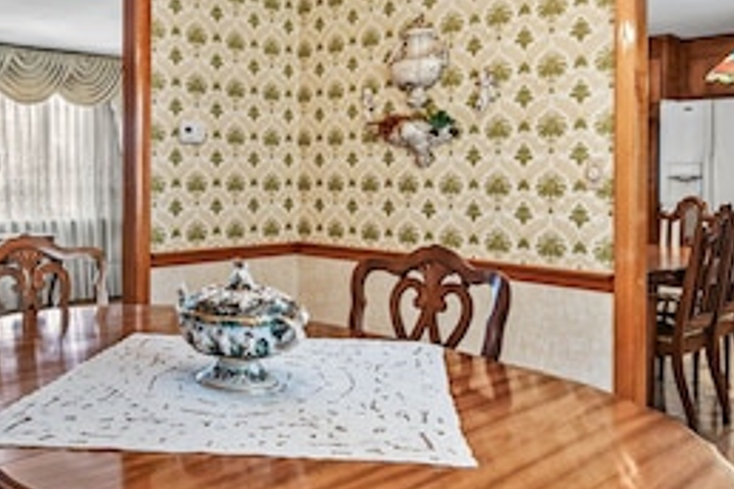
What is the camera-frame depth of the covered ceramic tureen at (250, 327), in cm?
154.2
